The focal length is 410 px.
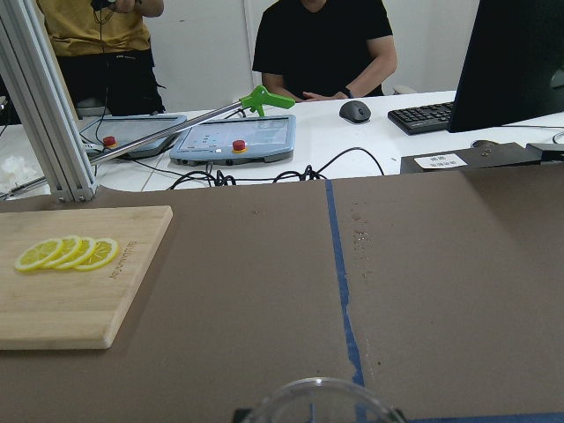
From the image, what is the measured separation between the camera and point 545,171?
62.0 cm

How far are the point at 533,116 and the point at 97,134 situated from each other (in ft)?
3.386

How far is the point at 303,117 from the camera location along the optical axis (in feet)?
3.877

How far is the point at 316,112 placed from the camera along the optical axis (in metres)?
1.208

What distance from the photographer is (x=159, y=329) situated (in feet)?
1.376

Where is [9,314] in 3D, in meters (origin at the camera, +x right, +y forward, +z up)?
(-0.290, 0.430, -0.110)

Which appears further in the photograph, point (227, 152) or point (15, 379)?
point (227, 152)

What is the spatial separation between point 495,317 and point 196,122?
2.778ft

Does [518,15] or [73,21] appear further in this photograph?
[73,21]

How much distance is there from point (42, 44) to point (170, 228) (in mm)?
293

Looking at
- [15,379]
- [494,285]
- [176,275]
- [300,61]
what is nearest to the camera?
[15,379]

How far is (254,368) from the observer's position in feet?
1.218

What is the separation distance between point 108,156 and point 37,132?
0.375 m

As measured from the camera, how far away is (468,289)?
1.417ft

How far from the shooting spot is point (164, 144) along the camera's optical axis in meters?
1.047

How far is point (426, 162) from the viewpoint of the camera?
2.452 ft

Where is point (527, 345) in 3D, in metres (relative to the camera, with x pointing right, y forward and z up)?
(0.222, 0.368, -0.123)

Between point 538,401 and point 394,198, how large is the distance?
319mm

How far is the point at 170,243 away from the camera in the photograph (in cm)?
54.1

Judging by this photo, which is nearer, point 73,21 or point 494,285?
point 494,285

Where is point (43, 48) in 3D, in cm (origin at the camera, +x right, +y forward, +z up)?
(-31.6, 53.5, 21.4)

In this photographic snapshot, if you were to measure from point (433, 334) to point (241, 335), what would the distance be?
185 millimetres

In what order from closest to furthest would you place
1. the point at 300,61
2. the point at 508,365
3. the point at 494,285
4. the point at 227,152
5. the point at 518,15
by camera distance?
the point at 508,365
the point at 494,285
the point at 518,15
the point at 227,152
the point at 300,61
